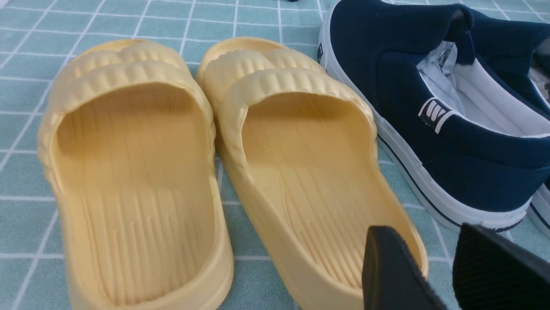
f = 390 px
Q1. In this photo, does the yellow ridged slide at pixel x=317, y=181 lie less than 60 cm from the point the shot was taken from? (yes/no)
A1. Yes.

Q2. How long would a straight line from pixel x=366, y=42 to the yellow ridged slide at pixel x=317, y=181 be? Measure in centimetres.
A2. About 13.8 cm.

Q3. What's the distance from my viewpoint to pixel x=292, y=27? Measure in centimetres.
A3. About 47.3 cm.

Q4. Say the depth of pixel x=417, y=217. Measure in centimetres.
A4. About 29.6 cm.

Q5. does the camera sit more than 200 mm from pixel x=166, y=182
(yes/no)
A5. Yes.

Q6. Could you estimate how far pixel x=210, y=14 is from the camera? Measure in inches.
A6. About 18.5 in.

